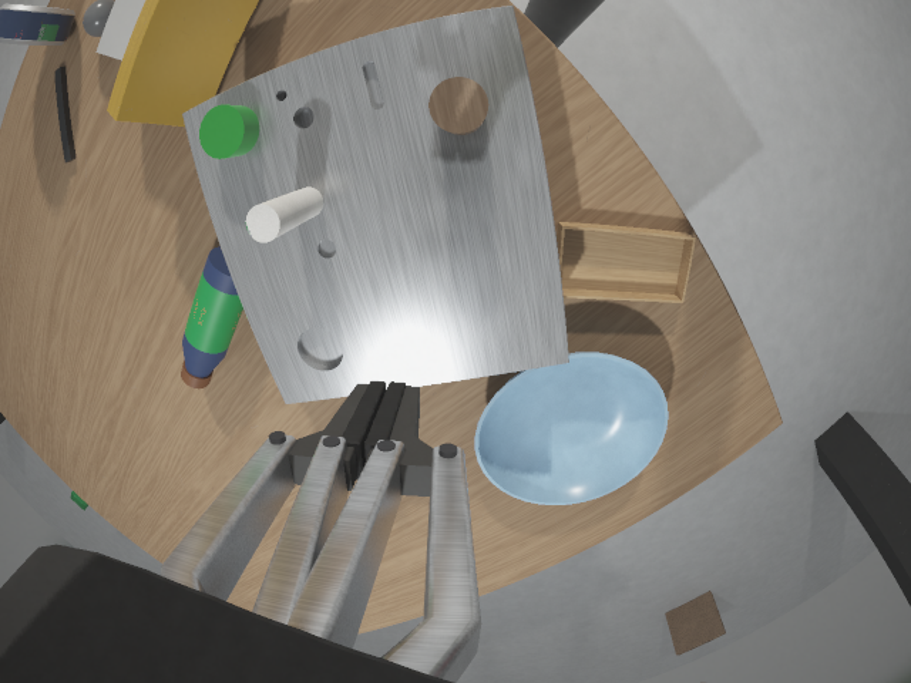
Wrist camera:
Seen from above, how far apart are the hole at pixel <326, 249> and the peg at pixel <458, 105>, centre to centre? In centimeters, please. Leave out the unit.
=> 10.1
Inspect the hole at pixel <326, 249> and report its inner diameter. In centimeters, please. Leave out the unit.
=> 1.1
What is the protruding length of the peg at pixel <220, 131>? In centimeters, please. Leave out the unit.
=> 1.7
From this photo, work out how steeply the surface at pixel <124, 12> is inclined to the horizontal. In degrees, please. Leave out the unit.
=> 0
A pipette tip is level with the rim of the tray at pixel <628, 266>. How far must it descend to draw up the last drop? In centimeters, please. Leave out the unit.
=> 1.4
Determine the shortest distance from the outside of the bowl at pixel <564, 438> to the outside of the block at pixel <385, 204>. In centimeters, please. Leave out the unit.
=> 1.8
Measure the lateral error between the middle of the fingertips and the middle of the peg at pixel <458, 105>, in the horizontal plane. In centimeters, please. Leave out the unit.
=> 10.0
